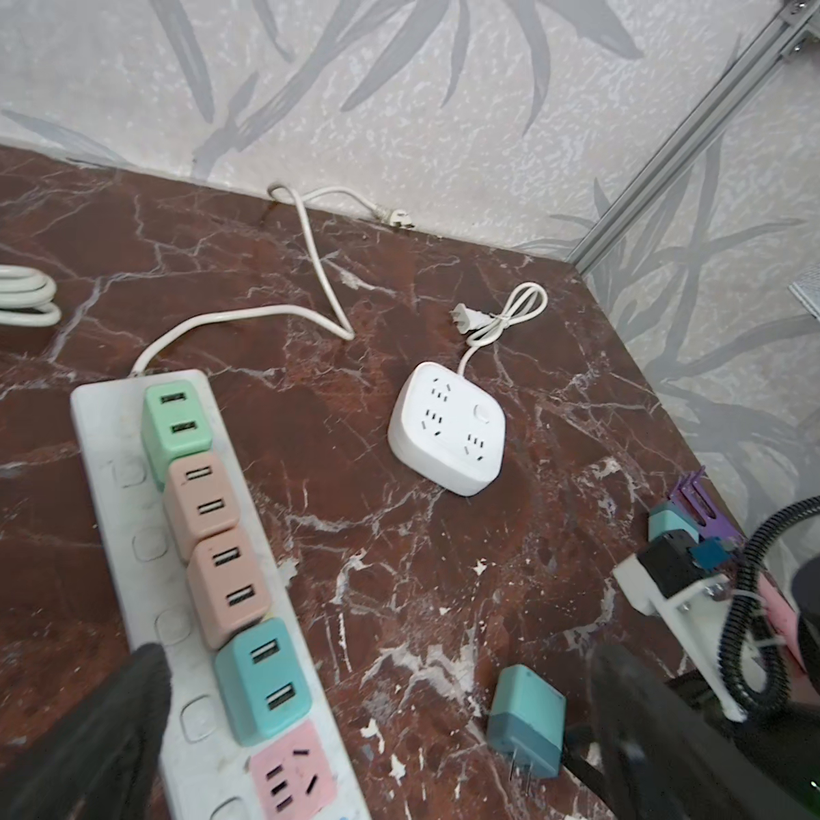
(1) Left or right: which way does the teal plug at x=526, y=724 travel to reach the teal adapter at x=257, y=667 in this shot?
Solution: left
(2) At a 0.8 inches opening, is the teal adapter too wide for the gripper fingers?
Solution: yep
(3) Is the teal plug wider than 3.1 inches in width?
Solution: nope
